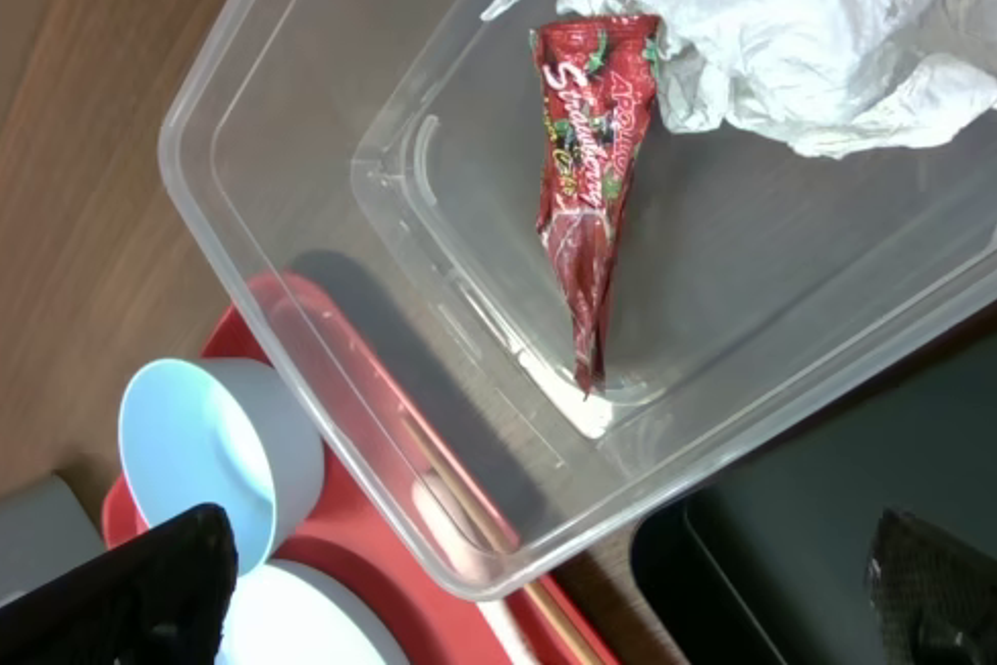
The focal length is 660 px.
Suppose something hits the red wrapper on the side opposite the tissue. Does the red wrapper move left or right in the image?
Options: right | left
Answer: right
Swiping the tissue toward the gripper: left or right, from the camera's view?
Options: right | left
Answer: left
